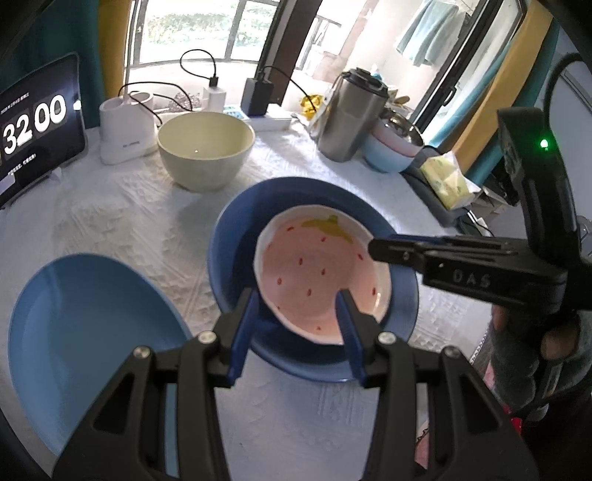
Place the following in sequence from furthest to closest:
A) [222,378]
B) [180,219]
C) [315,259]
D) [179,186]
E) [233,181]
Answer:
[233,181] → [179,186] → [180,219] → [315,259] → [222,378]

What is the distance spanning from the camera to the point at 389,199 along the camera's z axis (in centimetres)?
37.8

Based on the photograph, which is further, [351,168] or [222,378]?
[351,168]

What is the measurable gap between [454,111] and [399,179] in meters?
1.036

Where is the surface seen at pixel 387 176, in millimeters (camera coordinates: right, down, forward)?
(191, -126, 424)

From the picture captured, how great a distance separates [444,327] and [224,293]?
298mm

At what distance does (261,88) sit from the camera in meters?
0.316

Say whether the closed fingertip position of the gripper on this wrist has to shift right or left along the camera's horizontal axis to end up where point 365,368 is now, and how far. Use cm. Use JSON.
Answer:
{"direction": "right", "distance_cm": 2.5}

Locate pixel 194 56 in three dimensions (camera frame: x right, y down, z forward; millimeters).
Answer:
(-794, -1453, 1233)

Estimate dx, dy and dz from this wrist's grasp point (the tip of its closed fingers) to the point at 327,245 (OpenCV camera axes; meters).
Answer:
(0.030, -0.029, 0.072)

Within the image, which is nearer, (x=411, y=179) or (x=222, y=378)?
(x=222, y=378)

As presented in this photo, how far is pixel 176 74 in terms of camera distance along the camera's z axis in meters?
1.235

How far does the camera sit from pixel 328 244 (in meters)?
0.202

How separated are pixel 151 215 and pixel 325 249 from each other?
192 mm

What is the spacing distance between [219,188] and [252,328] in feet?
0.671

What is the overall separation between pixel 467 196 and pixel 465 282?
1.362 ft

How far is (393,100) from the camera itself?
43.2 centimetres

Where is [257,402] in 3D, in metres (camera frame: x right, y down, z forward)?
(-0.031, 0.137, 0.153)

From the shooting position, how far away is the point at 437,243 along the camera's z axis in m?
0.154

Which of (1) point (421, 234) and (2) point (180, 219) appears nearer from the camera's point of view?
(2) point (180, 219)

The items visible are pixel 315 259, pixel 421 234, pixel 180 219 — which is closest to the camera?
pixel 315 259

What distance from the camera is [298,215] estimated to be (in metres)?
0.191

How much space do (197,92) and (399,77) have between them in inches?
73.85

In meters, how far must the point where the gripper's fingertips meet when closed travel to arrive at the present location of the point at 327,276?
0.064

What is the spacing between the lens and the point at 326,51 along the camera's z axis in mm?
1581

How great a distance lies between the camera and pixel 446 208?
1.291 feet

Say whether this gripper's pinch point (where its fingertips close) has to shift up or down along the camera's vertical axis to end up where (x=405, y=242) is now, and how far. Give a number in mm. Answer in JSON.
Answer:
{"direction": "up", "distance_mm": 32}
